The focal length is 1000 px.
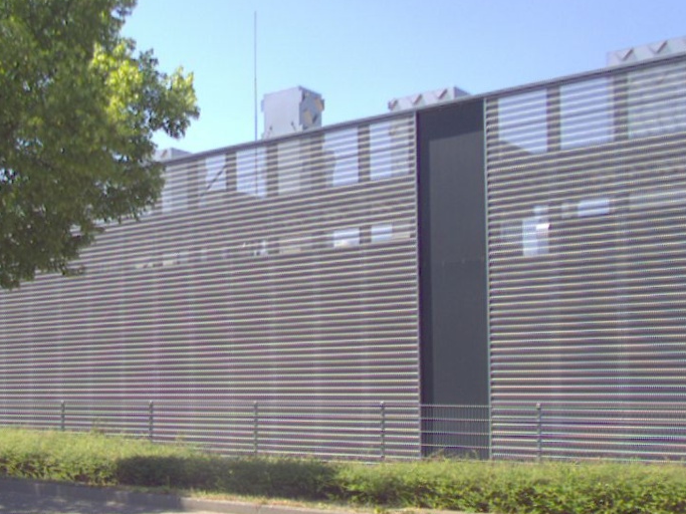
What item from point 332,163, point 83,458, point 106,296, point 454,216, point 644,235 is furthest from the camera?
point 106,296

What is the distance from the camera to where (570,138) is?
21297 millimetres

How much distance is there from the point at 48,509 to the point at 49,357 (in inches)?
770

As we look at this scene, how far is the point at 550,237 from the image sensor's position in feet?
69.9

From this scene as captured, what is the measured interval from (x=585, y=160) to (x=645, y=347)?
12.1 feet

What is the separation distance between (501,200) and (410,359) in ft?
12.3

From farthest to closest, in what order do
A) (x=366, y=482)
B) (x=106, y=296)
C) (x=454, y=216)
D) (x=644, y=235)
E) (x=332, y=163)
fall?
(x=106, y=296), (x=332, y=163), (x=454, y=216), (x=644, y=235), (x=366, y=482)

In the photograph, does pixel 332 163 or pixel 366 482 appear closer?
pixel 366 482

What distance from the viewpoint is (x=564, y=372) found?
2092 cm

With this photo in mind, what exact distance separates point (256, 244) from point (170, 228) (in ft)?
9.48

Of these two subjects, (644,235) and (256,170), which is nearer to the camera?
(644,235)

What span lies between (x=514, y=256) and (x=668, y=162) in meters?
3.22

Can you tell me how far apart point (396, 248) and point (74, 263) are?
29.8 ft

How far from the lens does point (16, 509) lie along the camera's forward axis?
9587 mm

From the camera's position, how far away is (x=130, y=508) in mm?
9780

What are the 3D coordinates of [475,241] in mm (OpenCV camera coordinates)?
(2639, -277, 22172)

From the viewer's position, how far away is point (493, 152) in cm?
2208

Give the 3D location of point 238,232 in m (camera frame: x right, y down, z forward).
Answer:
(-2.62, -0.61, 25.25)

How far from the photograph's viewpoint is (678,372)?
1992 cm

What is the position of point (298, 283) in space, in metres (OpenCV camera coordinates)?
(-1.09, 0.60, 24.15)

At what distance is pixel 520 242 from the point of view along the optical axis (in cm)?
2156

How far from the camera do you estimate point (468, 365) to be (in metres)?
22.0
